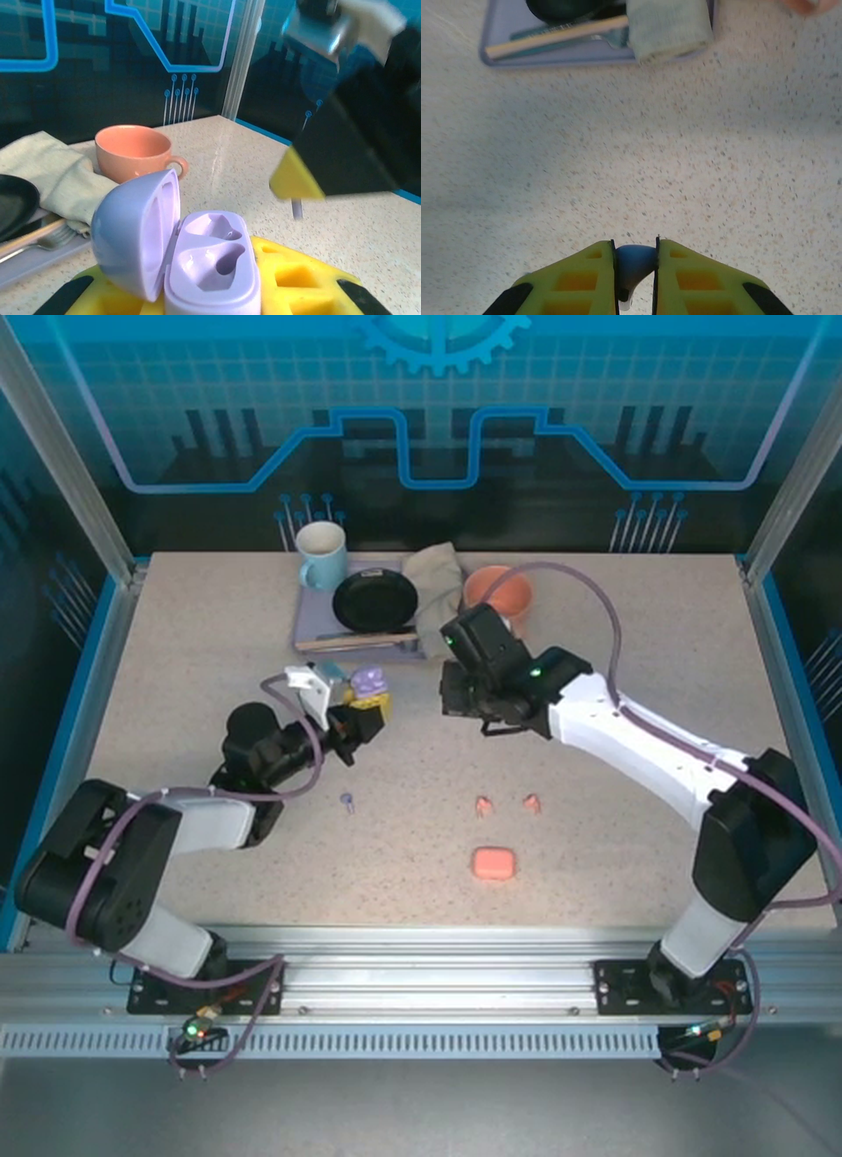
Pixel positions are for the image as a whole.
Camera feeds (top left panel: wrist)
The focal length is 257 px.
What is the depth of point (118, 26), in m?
0.489
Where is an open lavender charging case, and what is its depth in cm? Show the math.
Pixel: (210, 263)
Endpoints: (92, 242), (251, 242)
Apparent span = 251 - 92 = 159 px
Actual span ≈ 3.9 cm
Distance = focal length · actual span / apparent span = 257 · 3.9 / 159 = 6.3 cm
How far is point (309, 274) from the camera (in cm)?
6.4
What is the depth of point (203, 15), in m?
0.637
